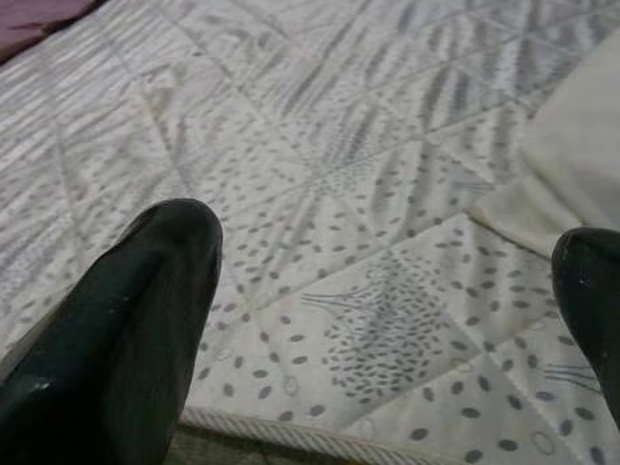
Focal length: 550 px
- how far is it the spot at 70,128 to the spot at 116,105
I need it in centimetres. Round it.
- 5 cm
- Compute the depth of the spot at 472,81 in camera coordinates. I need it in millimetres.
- 500 mm
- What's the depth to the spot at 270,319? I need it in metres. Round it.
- 0.34 m
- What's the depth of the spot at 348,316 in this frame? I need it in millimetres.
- 326 mm
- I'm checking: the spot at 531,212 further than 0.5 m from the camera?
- no
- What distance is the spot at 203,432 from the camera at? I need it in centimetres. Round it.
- 30 cm
